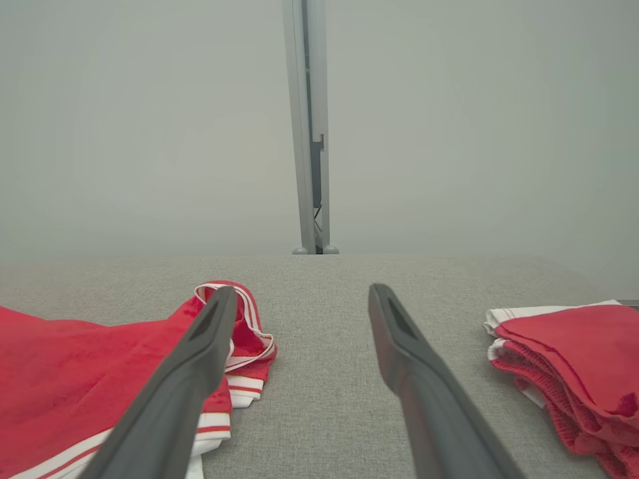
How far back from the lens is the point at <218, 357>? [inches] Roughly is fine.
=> 3 inches
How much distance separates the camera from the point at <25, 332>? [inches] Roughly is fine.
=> 10 inches
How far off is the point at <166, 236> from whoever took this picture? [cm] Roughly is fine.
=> 80 centimeters
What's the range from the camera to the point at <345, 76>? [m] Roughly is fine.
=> 0.66 meters
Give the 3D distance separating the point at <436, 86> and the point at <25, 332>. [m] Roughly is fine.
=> 0.73 meters
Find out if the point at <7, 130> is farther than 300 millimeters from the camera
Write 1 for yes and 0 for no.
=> 1
